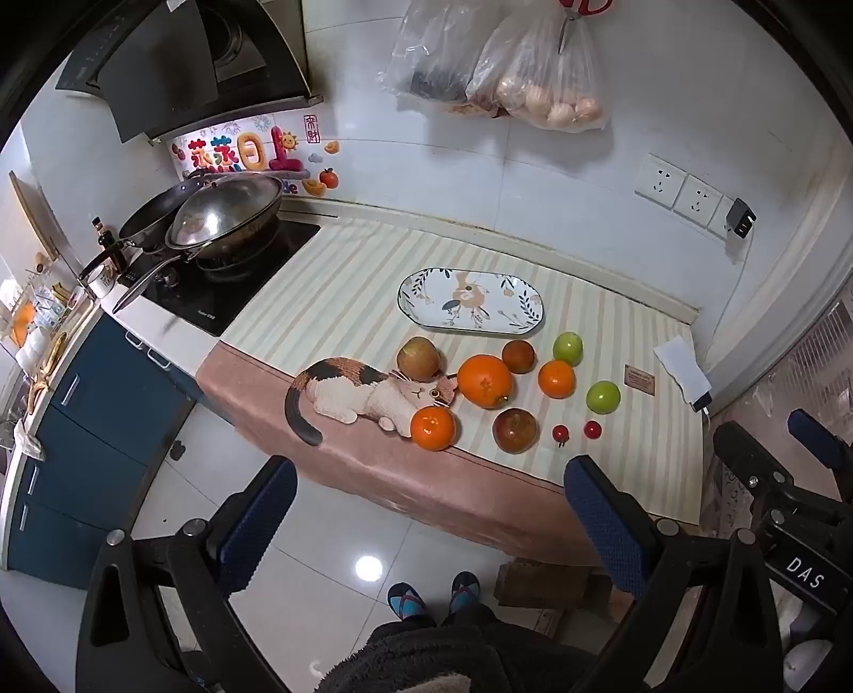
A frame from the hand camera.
Which direction, left or right, in the image should the brown rough fruit at 419,362 be carried to place it onto the small orange at 555,376?
[1] right [2] left
[1] right
To shift the view from the apple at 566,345 toward the brown rough fruit at 419,362, should the camera pan left or right?
[1] left [2] right
[1] left
